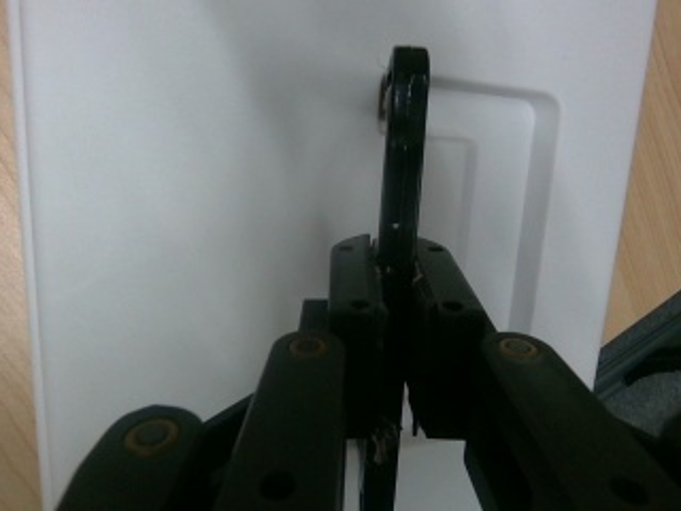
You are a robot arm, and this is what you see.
1. is the spot at pixel (x=115, y=471) further away than 10cm from cam
Write 1 for yes and 0 for no.
0
2. is the flat black handle located at (x=405, y=150) further away than 5cm from cam
Write 1 for yes and 0 for no.
1
3. is the spot at pixel (x=7, y=303) further away than 7.9cm from cam
Write 1 for yes and 0 for no.
1
4. is the spot at pixel (x=71, y=411) further away than 7.6cm from cam
Write 1 for yes and 0 for no.
1
